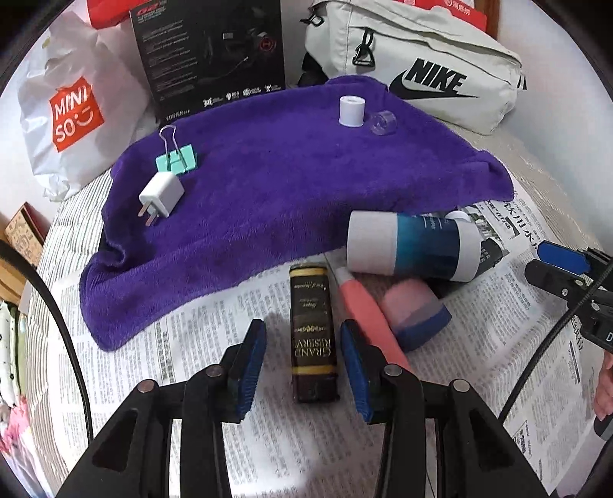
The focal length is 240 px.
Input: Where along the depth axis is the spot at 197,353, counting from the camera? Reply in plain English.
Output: In this image, the depth of the spot at 197,353 is roughly 4.8 inches.
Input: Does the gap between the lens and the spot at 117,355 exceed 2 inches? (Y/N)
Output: Y
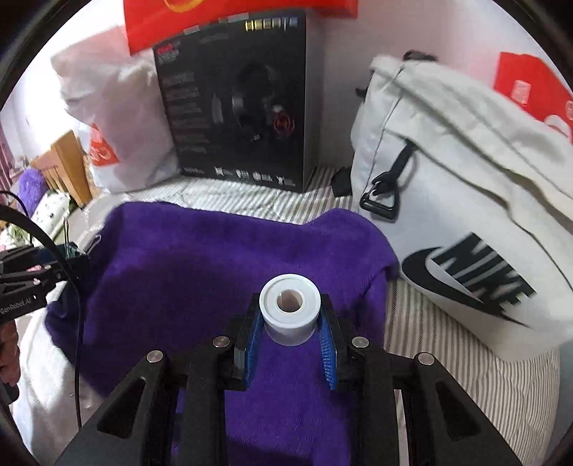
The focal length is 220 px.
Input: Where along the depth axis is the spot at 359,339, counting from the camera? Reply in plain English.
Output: In this image, the depth of the spot at 359,339 is roughly 3.1 inches.
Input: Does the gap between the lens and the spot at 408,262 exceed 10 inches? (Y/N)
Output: N
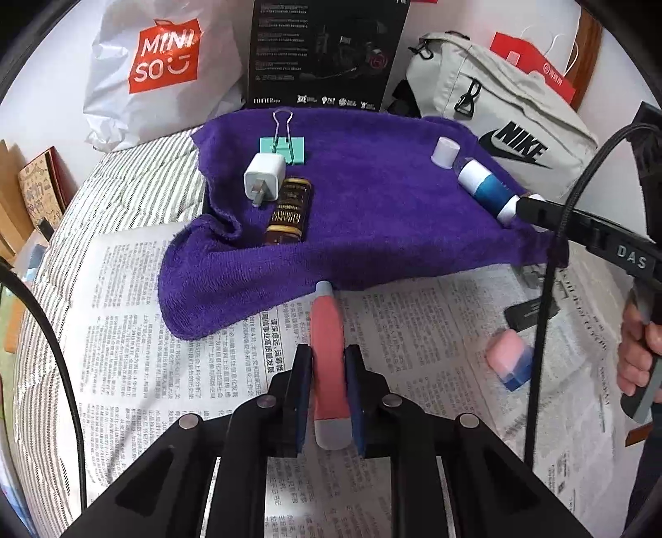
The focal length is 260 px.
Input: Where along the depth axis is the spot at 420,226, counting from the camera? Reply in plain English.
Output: In this image, the depth of the spot at 420,226 is roughly 7.6 inches.
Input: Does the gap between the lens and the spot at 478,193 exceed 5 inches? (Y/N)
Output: Y
